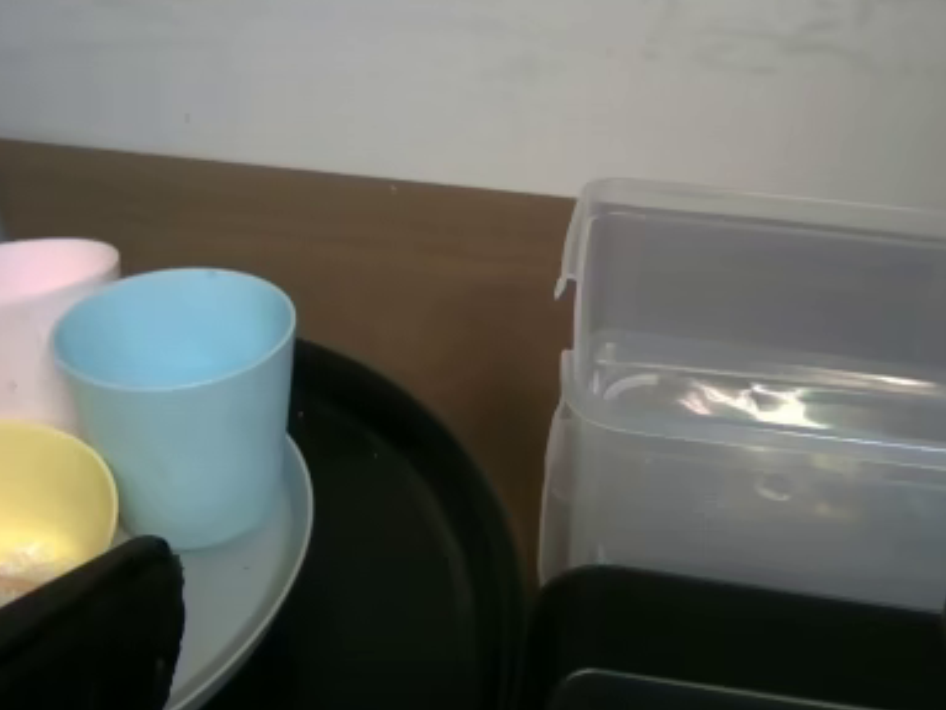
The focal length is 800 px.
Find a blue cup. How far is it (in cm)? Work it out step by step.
Pixel: (176, 341)
Edge pixels: (152, 275), (247, 529)
Apparent span = sqrt((247 - 152)^2 + (529 - 275)^2) = 271 px
Real span: about 9.8 cm
Depth = focal length * real span / apparent span = 800 * 9.8 / 271 = 28.9 cm
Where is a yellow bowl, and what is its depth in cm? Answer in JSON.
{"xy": [1, 484], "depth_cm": 27.1}
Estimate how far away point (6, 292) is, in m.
0.305
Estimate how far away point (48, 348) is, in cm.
26.8
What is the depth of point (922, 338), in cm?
41.3
